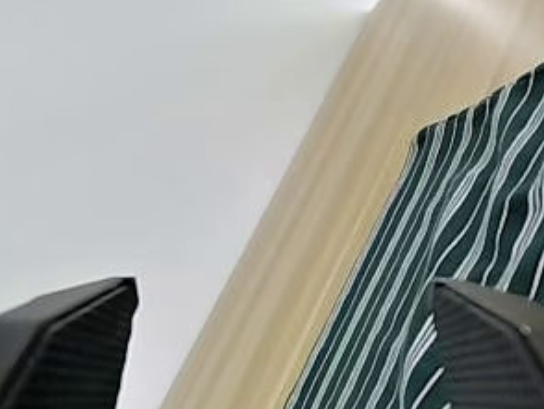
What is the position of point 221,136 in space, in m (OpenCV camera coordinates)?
(-0.068, -0.091, 0.749)

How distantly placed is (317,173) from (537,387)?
1.888ft

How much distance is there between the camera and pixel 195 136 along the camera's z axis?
73.6 cm

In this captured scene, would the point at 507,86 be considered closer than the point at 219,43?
Yes

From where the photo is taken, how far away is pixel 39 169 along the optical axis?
2.163 feet

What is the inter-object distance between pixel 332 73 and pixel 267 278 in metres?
0.37

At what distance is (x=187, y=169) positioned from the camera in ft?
2.38

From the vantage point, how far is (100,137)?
0.69 meters

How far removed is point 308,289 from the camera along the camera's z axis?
1.613ft

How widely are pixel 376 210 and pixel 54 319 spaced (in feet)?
1.30

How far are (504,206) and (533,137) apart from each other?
0.04 m

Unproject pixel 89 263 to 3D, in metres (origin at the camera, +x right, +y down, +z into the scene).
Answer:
(-0.215, 0.070, 0.659)

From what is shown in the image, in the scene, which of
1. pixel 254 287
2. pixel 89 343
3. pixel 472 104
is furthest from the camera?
pixel 254 287

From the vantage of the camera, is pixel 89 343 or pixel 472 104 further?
pixel 472 104

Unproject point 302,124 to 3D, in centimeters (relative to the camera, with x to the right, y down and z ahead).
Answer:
(4.3, -11.3, 79.4)

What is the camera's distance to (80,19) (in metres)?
0.72

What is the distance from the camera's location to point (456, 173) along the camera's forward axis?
1.155ft

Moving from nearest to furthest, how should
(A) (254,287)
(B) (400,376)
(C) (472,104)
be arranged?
(B) (400,376), (C) (472,104), (A) (254,287)

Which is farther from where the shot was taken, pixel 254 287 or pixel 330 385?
pixel 254 287

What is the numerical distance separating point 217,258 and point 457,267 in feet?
1.49

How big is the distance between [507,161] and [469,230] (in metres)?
0.04

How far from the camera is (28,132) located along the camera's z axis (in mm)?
664

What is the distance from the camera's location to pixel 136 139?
2.321ft
